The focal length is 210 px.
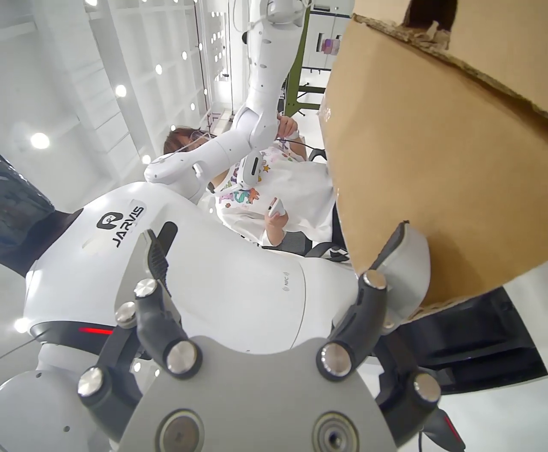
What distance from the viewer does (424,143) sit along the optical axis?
0.106m

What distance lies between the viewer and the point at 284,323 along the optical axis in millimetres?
340

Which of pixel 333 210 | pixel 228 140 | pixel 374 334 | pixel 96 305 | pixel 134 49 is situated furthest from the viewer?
pixel 134 49

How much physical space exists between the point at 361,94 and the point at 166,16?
719.1cm

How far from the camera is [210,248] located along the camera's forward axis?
351 millimetres

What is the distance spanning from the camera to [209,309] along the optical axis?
30.9 cm

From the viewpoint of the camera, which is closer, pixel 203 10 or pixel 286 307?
pixel 286 307

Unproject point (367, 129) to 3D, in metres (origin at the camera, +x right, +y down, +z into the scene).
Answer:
(0.083, -0.074, 0.160)

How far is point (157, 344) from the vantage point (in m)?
0.060

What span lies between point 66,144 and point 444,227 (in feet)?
17.297

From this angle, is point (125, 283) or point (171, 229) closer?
point (125, 283)

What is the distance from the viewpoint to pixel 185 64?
5.655 meters

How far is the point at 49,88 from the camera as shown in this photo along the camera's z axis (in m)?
3.059

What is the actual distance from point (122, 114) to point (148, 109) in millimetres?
747

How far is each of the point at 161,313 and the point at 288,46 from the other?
53.2 cm

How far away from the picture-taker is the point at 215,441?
4.2 centimetres

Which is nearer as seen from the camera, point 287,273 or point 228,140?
point 287,273

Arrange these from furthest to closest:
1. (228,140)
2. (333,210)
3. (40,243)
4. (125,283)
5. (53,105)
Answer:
(53,105)
(333,210)
(228,140)
(40,243)
(125,283)

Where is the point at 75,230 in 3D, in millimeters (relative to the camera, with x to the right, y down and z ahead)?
(-271, 13, 285)

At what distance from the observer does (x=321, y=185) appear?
81.7cm

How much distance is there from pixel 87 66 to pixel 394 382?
5.562 meters

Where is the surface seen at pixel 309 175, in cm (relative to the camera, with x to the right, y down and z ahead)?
(18.1, -18.2, 83.3)

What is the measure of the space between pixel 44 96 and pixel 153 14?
3227mm
